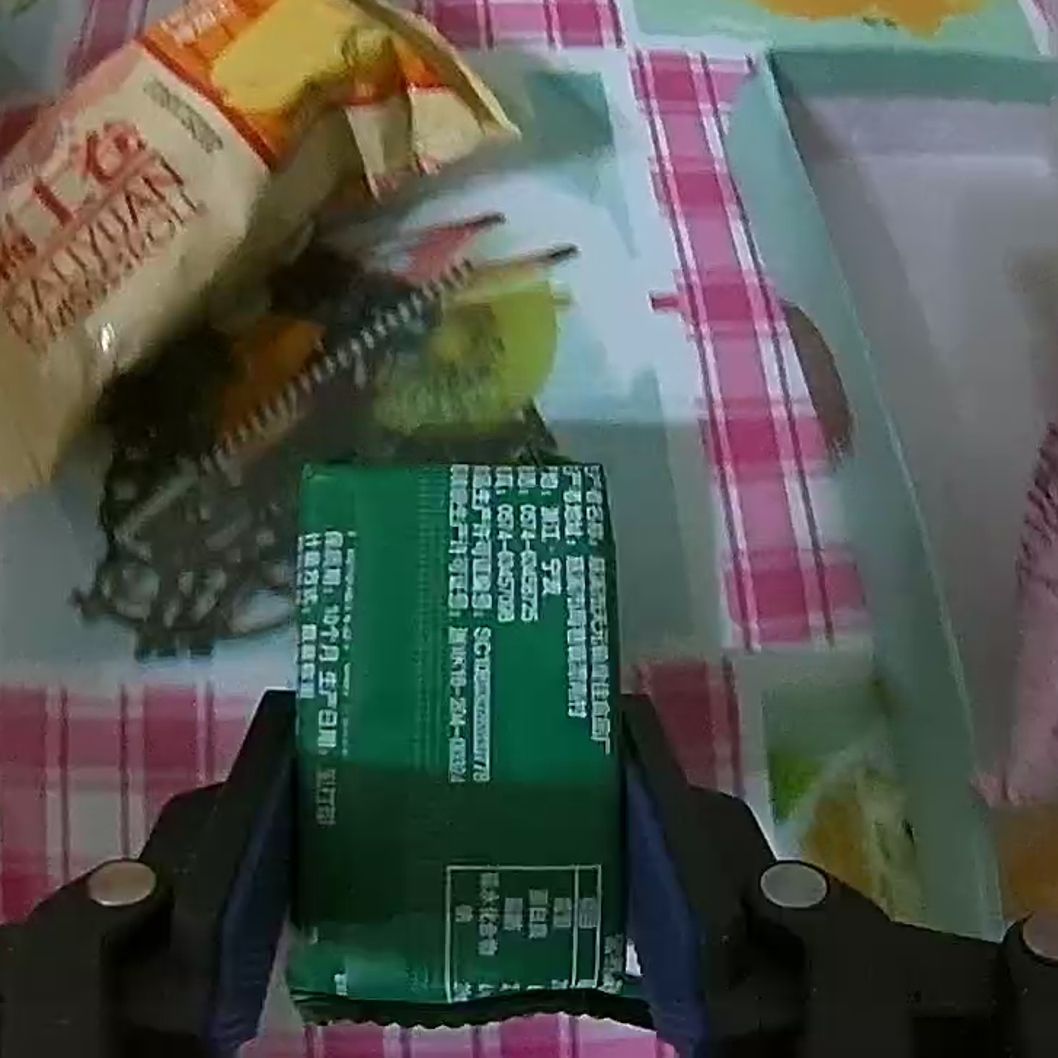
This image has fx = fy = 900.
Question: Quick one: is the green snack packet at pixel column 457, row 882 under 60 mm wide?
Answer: yes

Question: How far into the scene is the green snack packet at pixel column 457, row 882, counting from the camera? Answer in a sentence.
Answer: From where the picture was taken, the green snack packet at pixel column 457, row 882 is about 99 mm away.

